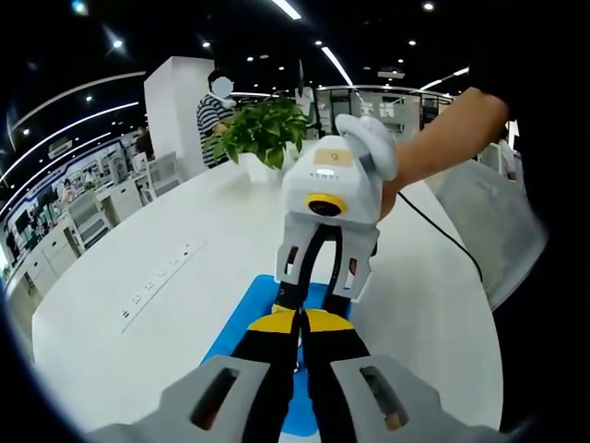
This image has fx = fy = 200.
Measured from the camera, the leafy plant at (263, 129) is 57.5 cm away.
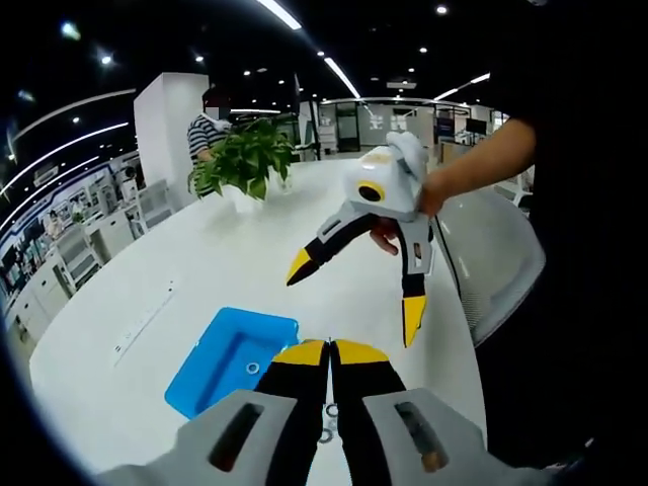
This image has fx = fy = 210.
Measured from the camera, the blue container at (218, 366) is 23.1 cm away.
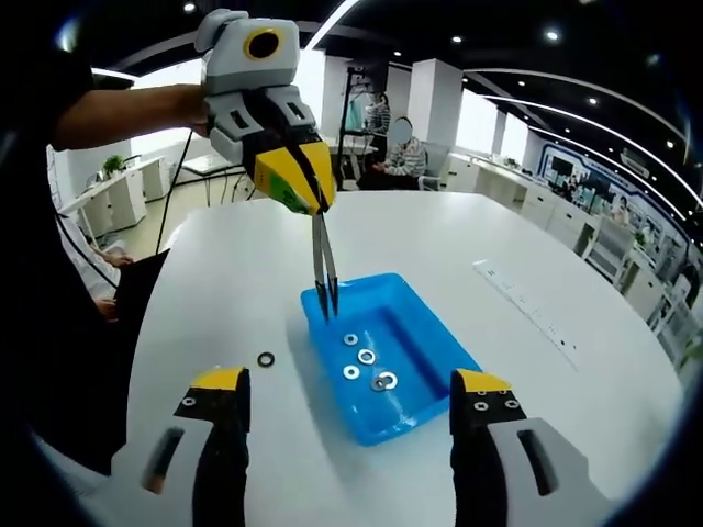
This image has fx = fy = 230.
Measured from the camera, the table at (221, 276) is 32.7 cm away.
